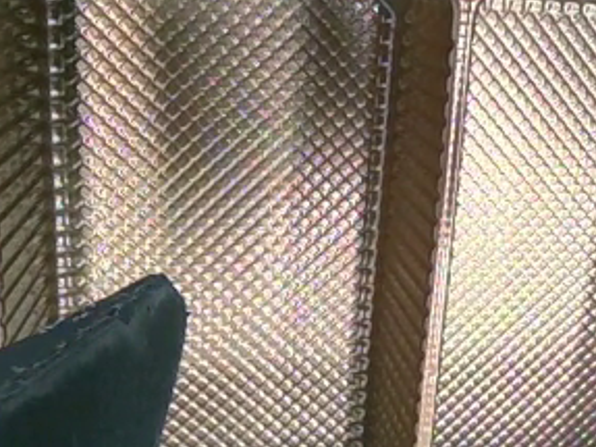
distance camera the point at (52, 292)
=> 23.1 cm
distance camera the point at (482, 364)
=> 25.7 cm
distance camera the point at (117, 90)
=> 21.9 cm
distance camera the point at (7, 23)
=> 18.2 cm
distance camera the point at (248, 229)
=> 23.6 cm
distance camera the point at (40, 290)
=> 22.3 cm
